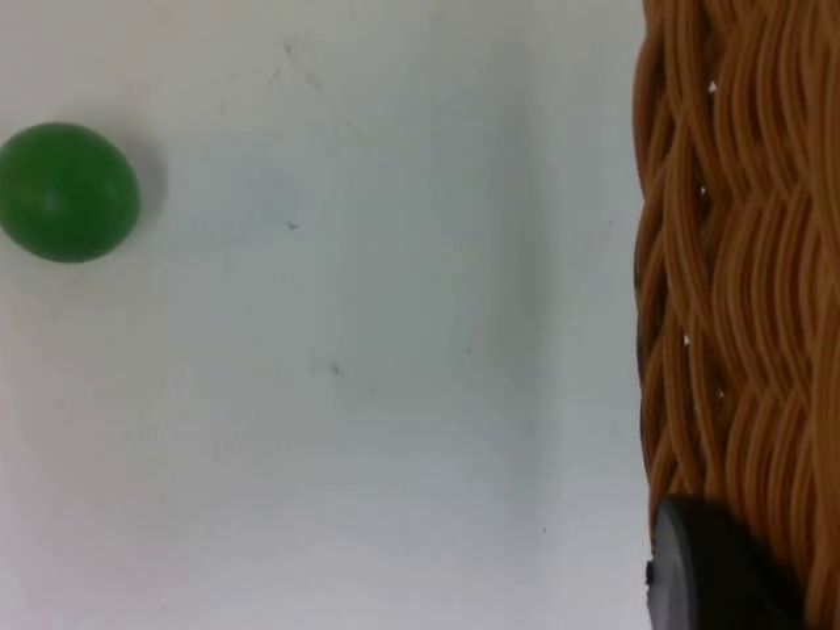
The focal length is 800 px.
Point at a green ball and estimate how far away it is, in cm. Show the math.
Pixel: (68, 184)
Edge pixels: (70, 124), (70, 261)
Span in the image = 261 - 124 = 137 px
Physical span: about 4.3 cm
Depth = focal length * physical span / span in the image = 800 * 4.3 / 137 = 25.1 cm
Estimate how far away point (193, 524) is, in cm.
29.2
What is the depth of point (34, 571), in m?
0.268
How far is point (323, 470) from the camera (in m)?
0.316
